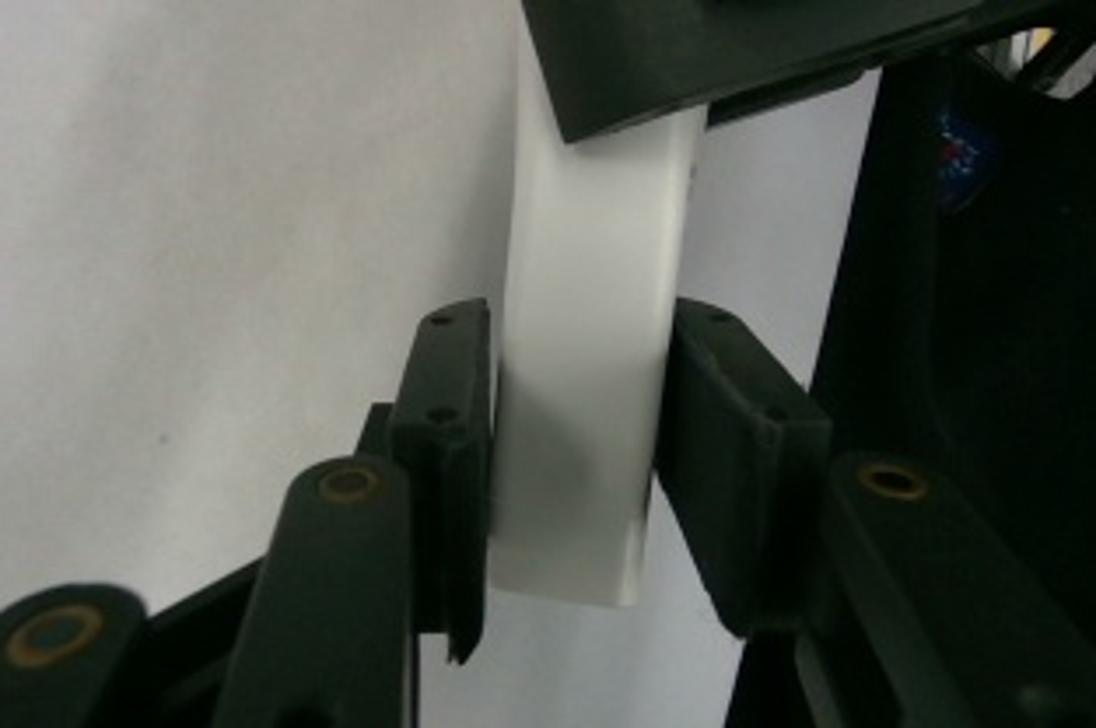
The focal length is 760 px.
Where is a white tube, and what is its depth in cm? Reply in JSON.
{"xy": [600, 190], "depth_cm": 8.3}
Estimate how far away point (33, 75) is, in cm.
13.3
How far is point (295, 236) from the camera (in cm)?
15.0
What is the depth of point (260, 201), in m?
0.15
